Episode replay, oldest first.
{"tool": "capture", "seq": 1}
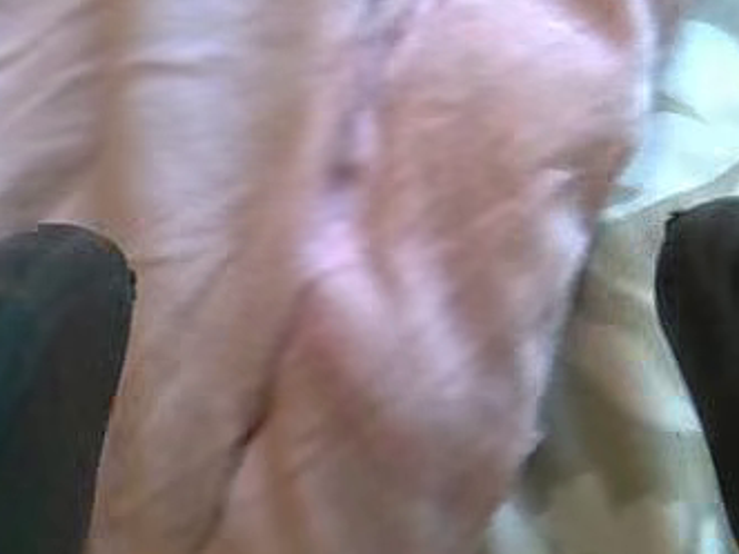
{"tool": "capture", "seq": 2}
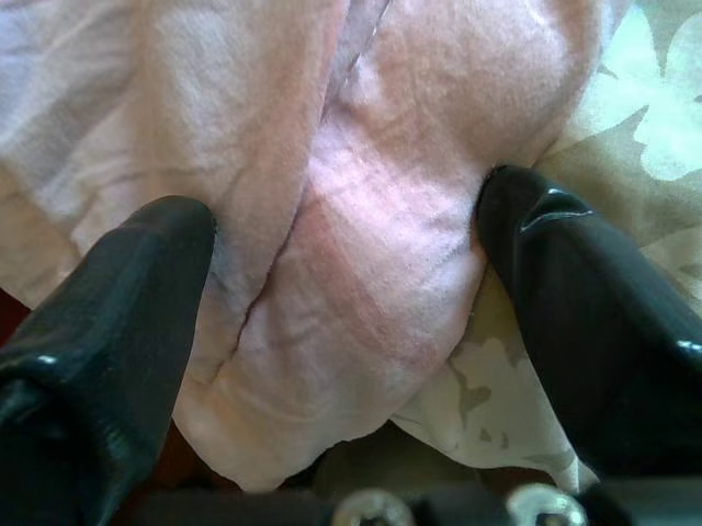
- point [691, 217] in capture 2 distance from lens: 8.5 cm
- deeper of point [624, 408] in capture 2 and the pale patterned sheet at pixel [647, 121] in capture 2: The pale patterned sheet at pixel [647, 121] in capture 2
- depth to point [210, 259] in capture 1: 14.4 cm
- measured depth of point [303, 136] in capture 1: 14.1 cm
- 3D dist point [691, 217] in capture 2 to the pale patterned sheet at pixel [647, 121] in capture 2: 2.1 cm
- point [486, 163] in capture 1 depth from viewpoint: 13.9 cm
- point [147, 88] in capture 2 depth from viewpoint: 9.0 cm
